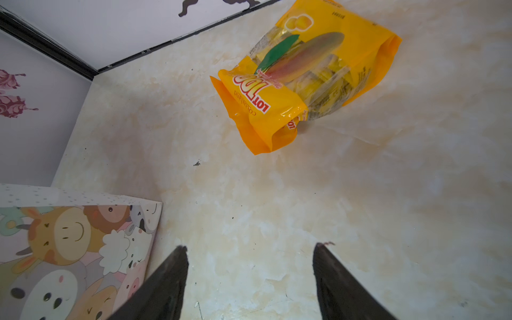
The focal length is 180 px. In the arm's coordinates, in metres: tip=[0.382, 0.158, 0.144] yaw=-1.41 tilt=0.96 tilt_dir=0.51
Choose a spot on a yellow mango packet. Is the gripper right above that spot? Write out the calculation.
Yellow mango packet: pixel (324, 56)
Where the gripper would land: (297, 243)
Offset right in the image ~ 0.061 m
Offset up in the image ~ 0.162 m
Image right, in the arm's axes = (cos(yaw), sin(yaw)) = (cos(-1.41), sin(-1.41)) = (0.160, -0.987)
Image up, in the arm's axes = (-sin(yaw), cos(yaw)) = (0.987, 0.160)
Move = offset right * image right + offset up * image up = 0.061 * (0.160, -0.987) + 0.162 * (0.987, 0.160) = (0.170, -0.034) m
Target = tip + move = (0.382, 0.158) + (0.170, -0.034) = (0.552, 0.124) m
Distance to move = sqrt(0.170**2 + (-0.034)**2) = 0.173 m
Lined up (within 0.02 m)? 0.173 >= 0.02, so no
